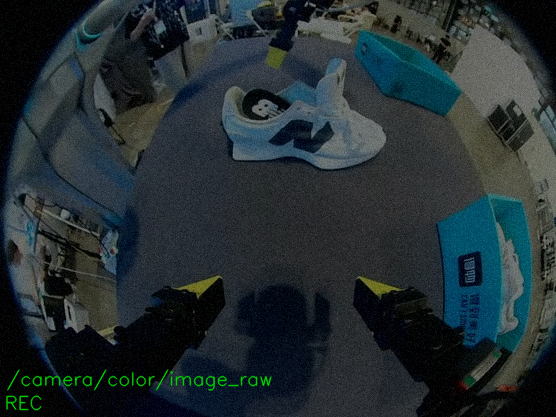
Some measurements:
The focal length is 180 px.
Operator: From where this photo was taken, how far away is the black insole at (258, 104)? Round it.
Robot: 25 cm
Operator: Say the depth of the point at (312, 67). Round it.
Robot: 45 cm
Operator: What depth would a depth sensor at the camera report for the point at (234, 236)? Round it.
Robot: 27 cm
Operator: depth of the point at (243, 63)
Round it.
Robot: 47 cm
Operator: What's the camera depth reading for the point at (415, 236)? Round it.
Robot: 27 cm
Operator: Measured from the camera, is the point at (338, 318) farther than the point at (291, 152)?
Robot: No
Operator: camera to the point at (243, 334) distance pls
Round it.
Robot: 22 cm
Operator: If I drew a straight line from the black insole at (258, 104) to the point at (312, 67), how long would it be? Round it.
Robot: 39 cm
